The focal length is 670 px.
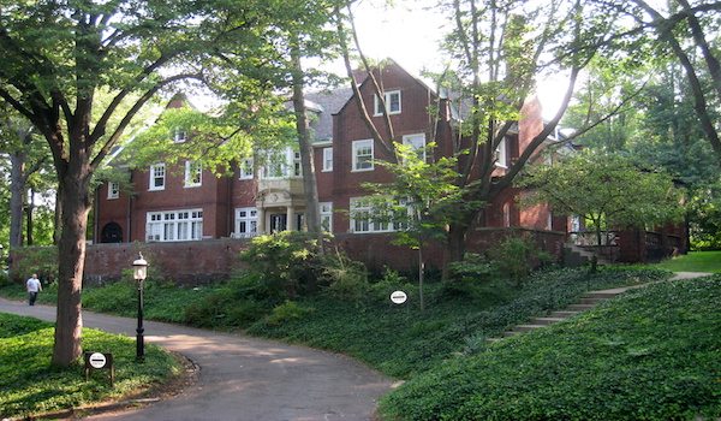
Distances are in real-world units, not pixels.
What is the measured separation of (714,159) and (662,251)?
445 centimetres

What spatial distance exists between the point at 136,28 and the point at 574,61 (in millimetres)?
8106

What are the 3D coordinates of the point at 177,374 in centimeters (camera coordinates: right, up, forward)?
(-381, -341, 1398)

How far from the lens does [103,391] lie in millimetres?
12094

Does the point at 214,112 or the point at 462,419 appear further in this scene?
the point at 214,112

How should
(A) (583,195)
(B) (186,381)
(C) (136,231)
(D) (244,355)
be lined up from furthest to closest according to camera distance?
(C) (136,231), (A) (583,195), (D) (244,355), (B) (186,381)

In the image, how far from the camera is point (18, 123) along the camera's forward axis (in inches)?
1216

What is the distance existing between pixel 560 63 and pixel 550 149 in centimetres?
940

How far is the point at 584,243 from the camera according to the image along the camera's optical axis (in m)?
29.0

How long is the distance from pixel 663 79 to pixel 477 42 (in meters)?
24.3

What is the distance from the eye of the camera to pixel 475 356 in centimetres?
1195

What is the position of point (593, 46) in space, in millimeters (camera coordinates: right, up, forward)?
(4297, 3031, 12414)

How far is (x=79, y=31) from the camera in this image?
11.5 metres

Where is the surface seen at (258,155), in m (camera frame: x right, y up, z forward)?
(-4.00, 2.15, 26.45)

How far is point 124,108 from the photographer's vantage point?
33844mm

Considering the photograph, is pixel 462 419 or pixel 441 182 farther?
pixel 441 182

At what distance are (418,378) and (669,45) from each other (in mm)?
8216

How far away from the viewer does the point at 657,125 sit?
101 feet

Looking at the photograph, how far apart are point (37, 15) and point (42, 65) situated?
35.7 inches

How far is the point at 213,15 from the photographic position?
13.1 meters

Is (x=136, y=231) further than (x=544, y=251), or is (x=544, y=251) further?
(x=136, y=231)

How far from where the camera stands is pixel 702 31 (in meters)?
12.6

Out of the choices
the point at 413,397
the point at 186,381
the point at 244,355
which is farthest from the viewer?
the point at 244,355
